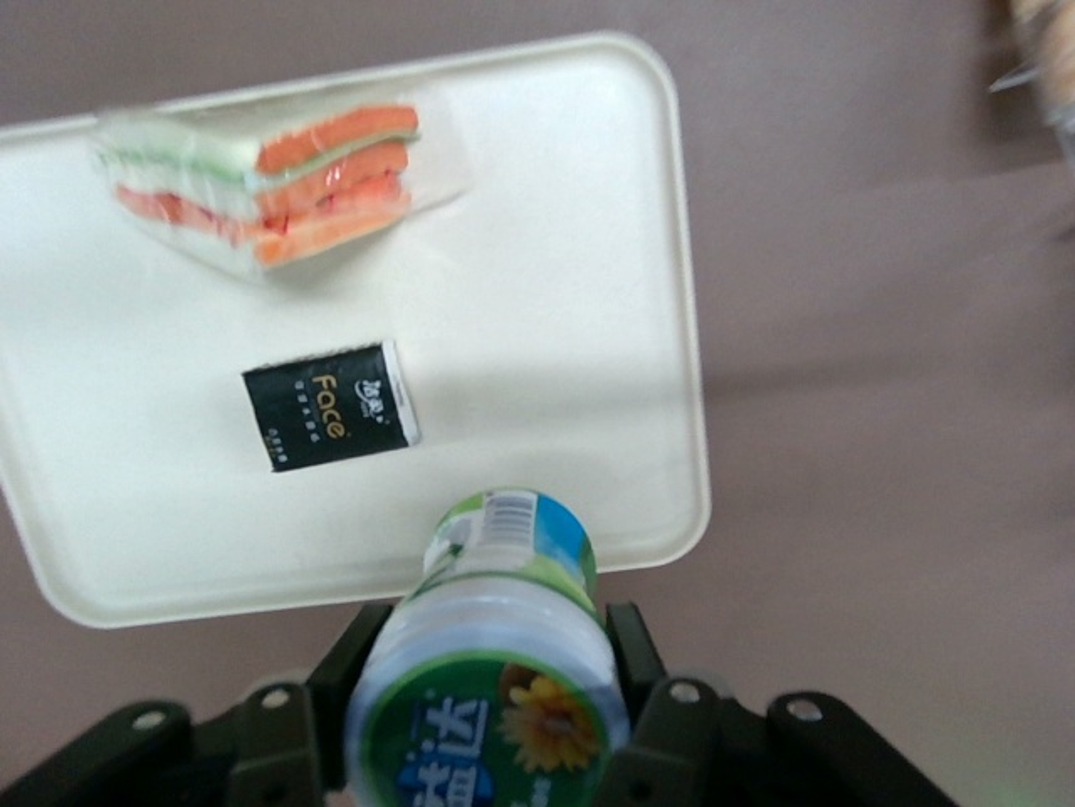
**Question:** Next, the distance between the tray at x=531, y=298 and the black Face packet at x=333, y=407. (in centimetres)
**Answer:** 11.2

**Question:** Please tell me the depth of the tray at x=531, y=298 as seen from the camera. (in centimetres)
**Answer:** 33.0

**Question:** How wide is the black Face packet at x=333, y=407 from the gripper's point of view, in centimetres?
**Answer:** 5.1

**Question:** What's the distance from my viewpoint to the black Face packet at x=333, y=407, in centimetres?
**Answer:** 31.6

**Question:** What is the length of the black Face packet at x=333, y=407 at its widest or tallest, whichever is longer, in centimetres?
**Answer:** 7.4

